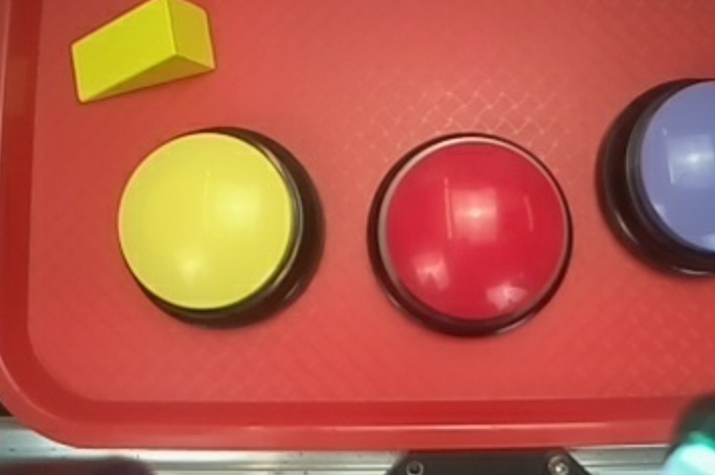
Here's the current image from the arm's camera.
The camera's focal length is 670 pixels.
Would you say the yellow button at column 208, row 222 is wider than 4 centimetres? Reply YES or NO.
YES
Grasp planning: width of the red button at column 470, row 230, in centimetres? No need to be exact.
about 8 centimetres
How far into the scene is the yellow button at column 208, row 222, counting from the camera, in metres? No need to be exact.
about 0.26 metres
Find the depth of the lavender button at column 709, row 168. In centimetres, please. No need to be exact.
about 27 centimetres
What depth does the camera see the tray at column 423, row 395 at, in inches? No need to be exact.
about 11 inches
